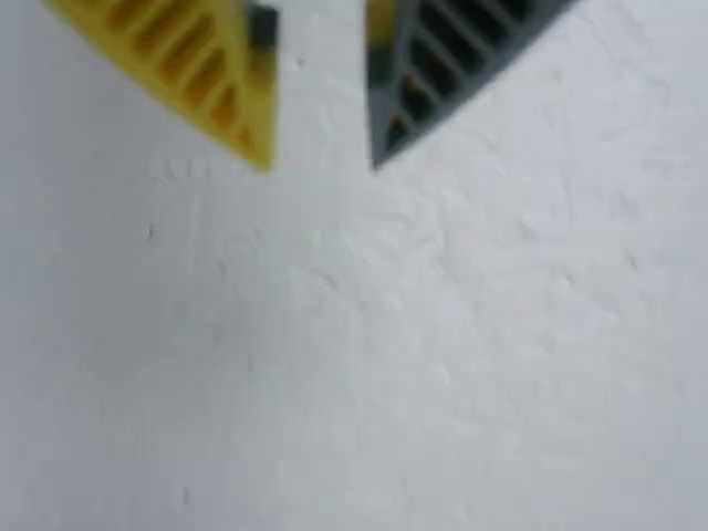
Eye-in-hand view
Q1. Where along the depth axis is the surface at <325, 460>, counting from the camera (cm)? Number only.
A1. 22.7

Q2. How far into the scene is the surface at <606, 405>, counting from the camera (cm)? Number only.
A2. 22.7

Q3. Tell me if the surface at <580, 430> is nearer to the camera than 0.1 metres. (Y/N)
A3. N

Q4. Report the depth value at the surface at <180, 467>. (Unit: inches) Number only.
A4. 9.1

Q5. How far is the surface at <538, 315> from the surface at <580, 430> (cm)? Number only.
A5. 5.3

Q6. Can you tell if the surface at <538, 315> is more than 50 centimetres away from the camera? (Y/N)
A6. N

